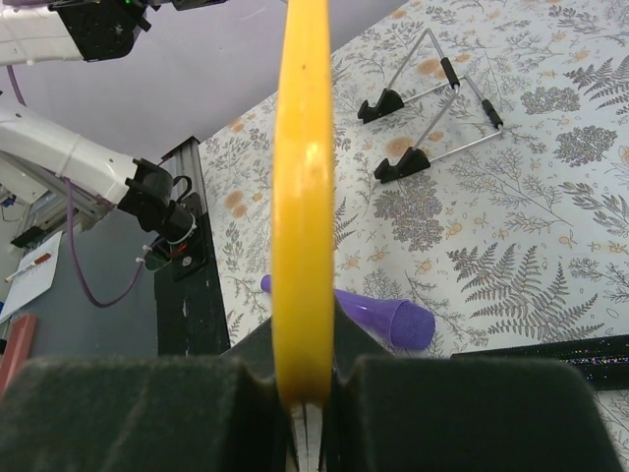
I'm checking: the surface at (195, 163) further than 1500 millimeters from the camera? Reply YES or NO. NO
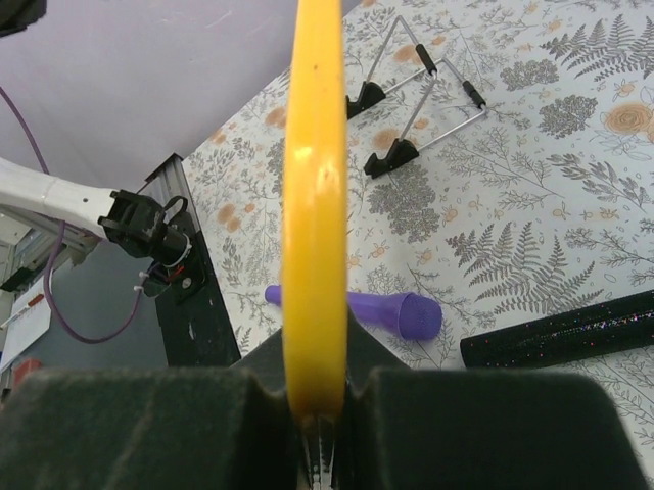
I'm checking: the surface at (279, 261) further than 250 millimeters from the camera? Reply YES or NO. YES
